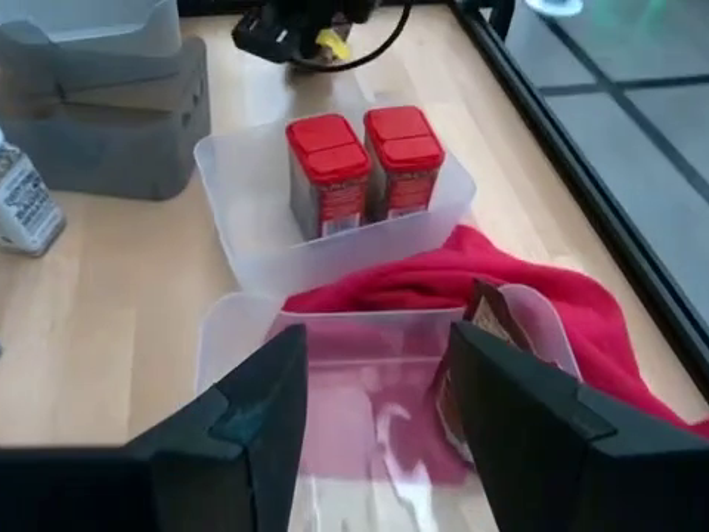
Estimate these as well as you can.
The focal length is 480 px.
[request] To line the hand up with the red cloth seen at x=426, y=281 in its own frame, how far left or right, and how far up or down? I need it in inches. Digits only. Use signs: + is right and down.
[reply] (2.0, 2.4)
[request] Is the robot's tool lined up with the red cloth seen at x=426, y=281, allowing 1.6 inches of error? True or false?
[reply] False
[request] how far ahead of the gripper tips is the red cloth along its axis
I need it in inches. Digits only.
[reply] 7.3
